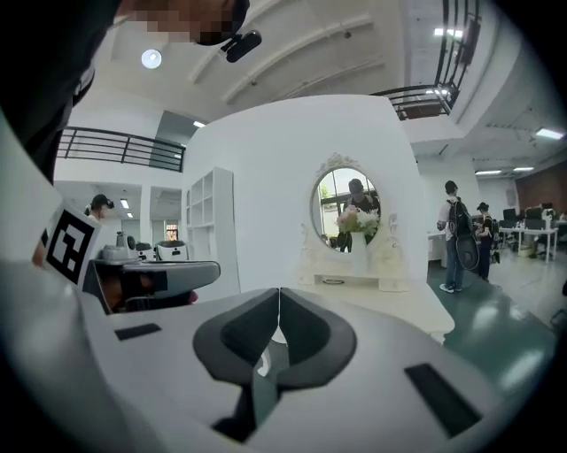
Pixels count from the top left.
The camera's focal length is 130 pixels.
What's the z-distance of the point at 169,182 from the camera? (Unit: millimetres) Format: JSON
=> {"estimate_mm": 2428}
What's the z-distance of the tabletop at pixel 390,301 from the camera? (Unit: millimetres) Format: JSON
=> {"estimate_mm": 463}
Say how far the point at 268,138 is from the point at 269,228. (Unit: millimetres) Format: JSON
=> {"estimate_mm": 843}
